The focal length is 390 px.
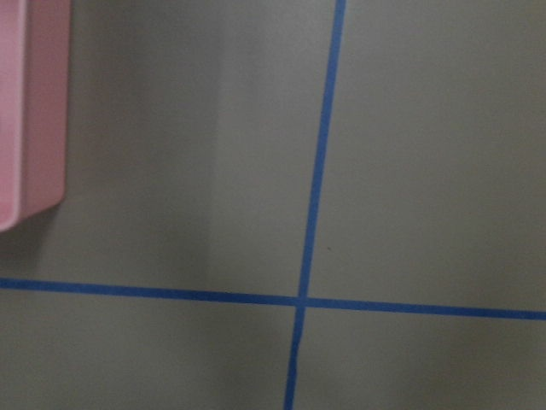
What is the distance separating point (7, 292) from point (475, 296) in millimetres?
466

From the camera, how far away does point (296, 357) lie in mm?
402

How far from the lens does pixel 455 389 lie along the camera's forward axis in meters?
0.427

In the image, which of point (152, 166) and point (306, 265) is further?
point (306, 265)

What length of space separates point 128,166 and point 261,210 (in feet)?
0.430

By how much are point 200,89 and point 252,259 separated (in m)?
0.170

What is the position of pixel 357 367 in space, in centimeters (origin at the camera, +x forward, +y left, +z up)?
(41.1, -8.7, -17.1)

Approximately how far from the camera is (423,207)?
1.333 feet

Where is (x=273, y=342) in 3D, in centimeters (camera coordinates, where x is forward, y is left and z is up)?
(39.8, 0.1, -13.9)

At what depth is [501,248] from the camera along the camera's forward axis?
42.1 cm

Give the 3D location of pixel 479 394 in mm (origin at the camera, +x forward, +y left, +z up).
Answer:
(431, -225, -209)

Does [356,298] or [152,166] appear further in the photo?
[356,298]

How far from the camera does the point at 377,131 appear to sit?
394mm

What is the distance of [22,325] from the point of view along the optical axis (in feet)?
1.201

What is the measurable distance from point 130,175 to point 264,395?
0.839ft

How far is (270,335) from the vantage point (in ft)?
1.301

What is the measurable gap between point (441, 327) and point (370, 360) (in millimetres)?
84

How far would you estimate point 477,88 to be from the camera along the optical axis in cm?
40.4

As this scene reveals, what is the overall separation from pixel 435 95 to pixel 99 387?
1.439 feet

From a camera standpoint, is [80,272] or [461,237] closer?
[80,272]

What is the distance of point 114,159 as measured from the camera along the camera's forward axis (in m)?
0.364

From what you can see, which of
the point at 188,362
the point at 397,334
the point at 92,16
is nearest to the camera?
the point at 92,16

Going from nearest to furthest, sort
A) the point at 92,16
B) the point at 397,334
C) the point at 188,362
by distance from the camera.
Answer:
the point at 92,16
the point at 188,362
the point at 397,334
